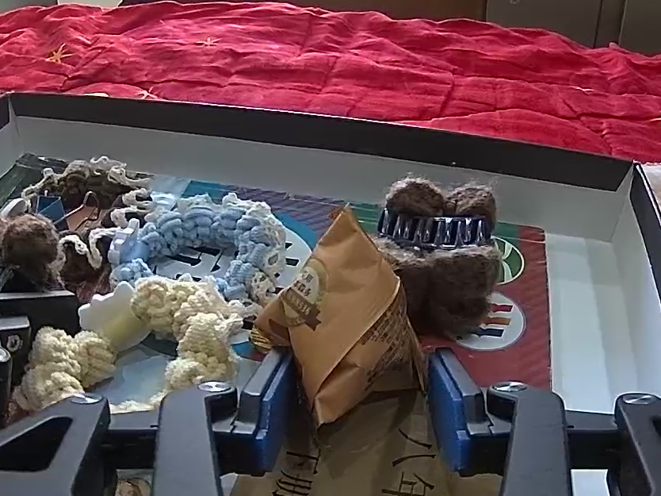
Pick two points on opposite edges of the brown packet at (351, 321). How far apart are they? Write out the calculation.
True span ≈ 2.9 cm
Opposite edges: (296, 361), (400, 286)
Span in the image = √((400 − 296)² + (361 − 286)²) = 128 px
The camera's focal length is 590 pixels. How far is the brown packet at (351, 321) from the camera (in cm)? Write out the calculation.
Distance = focal length × true span / span in the image = 590 × 2.9 / 128 = 13.4 cm
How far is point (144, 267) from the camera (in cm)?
19.5
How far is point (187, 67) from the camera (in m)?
0.40
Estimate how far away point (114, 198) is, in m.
0.23
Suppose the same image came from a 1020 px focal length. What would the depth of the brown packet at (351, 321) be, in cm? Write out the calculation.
Distance = focal length × true span / span in the image = 1020 × 2.9 / 128 = 23.1 cm
